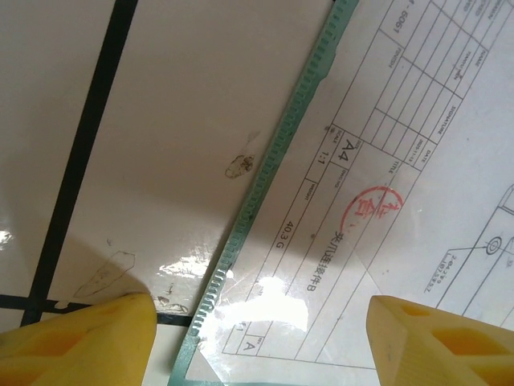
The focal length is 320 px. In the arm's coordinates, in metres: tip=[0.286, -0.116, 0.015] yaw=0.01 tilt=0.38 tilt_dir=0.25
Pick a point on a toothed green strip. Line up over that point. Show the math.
Toothed green strip: at (265, 185)
Spot straight below the gripper: (251, 294)
Offset right in the image ~ 0.004 m
Offset up in the image ~ 0.037 m
Image right, in the arm's axes = (cos(yaw), sin(yaw)) = (cos(0.01), sin(0.01)) = (1.000, 0.010)
Image up, in the arm's axes = (-sin(yaw), cos(yaw)) = (-0.010, 1.000)
Move = offset right * image right + offset up * image up = 0.004 * (1.000, 0.010) + 0.037 * (-0.010, 1.000) = (0.004, 0.037) m
Target = tip + move = (0.286, -0.116) + (0.004, 0.037) = (0.290, -0.079) m
Distance to move = sqrt(0.004**2 + 0.037**2) = 0.037 m
Lined up already (within 0.02 m)? 0.037 >= 0.02, so no
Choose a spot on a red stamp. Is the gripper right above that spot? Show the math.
Red stamp: at (373, 209)
Spot straight below the gripper: (251, 294)
Offset right in the image ~ 0.042 m
Offset up in the image ~ 0.024 m
Image right, in the arm's axes = (cos(yaw), sin(yaw)) = (cos(0.01), sin(0.01)) = (1.000, 0.010)
Image up, in the arm's axes = (-sin(yaw), cos(yaw)) = (-0.010, 1.000)
Move = offset right * image right + offset up * image up = 0.042 * (1.000, 0.010) + 0.024 * (-0.010, 1.000) = (0.042, 0.024) m
Target = tip + move = (0.286, -0.116) + (0.042, 0.024) = (0.328, -0.092) m
Distance to move = sqrt(0.042**2 + 0.024**2) = 0.048 m
Lined up (within 0.02 m)? 0.048 >= 0.02, so no
